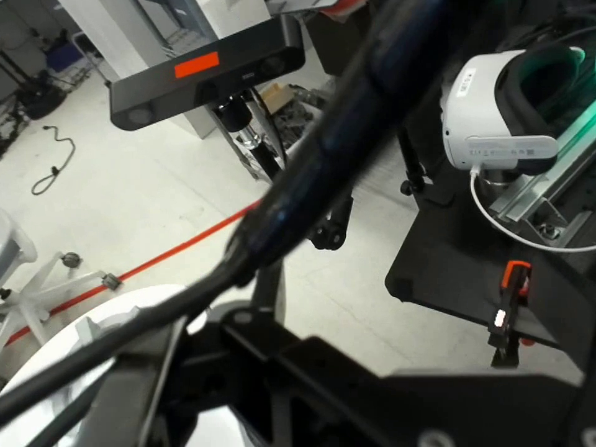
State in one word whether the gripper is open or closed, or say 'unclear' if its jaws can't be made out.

unclear

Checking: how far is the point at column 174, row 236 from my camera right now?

211.2 cm.

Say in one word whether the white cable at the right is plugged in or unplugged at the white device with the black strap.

plugged

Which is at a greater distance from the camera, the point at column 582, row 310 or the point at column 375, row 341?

The point at column 375, row 341.

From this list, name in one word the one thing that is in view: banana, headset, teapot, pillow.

headset

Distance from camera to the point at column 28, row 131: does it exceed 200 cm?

Yes.

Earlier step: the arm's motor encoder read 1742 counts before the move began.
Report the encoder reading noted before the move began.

1742 counts

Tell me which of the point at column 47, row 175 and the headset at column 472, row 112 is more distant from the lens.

The point at column 47, row 175.

